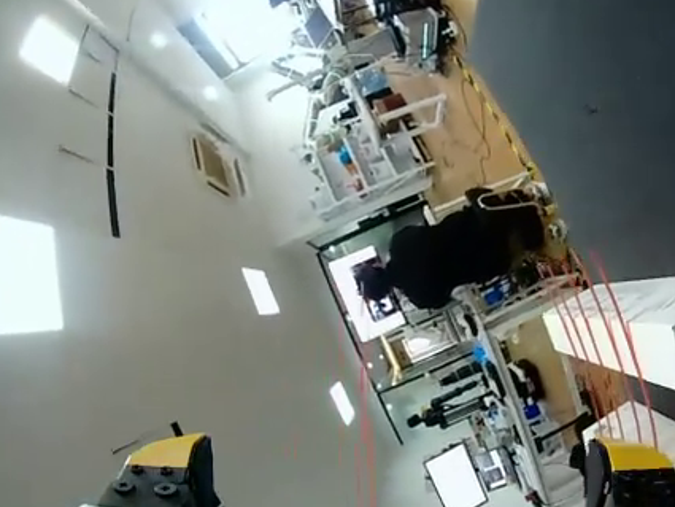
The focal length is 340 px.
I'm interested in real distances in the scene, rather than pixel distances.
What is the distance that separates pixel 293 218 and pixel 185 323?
301.1cm

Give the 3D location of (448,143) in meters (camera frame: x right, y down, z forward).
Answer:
(1.133, -1.202, 3.312)

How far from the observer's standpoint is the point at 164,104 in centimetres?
324.6

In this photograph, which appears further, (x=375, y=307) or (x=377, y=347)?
(x=377, y=347)

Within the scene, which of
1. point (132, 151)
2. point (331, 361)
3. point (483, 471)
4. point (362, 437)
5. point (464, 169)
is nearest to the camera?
point (483, 471)

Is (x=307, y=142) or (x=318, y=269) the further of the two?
(x=318, y=269)

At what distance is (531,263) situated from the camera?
7.614 ft

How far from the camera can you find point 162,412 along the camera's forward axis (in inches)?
66.39

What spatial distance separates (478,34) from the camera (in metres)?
0.437

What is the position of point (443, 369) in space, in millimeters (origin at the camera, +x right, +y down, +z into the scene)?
(1876, 2069, 5512)

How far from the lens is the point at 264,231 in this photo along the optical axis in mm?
4976

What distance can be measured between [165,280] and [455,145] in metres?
2.901

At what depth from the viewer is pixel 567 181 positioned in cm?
38.8

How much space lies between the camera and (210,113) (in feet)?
14.437

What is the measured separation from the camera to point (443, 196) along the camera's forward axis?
4.587m

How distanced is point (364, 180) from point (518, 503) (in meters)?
4.469

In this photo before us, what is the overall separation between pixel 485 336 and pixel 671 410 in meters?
1.549

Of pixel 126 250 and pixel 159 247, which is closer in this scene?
pixel 126 250

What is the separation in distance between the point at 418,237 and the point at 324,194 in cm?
331.4

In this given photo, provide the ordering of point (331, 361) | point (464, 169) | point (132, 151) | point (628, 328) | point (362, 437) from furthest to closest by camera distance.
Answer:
point (331, 361) → point (362, 437) → point (464, 169) → point (132, 151) → point (628, 328)

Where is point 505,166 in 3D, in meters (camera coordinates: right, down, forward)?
(1.198, -0.680, 2.183)

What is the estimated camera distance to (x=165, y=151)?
303.3 cm

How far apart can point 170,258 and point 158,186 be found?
2.355ft
